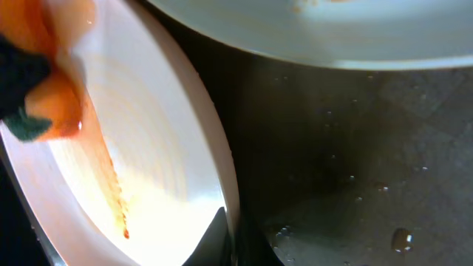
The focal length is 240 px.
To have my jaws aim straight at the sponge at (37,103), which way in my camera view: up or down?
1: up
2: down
1: up
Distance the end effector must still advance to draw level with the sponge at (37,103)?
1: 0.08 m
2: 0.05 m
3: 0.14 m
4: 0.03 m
2: 0.05 m
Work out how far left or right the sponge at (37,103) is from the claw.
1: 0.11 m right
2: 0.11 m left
2: 0.11 m left
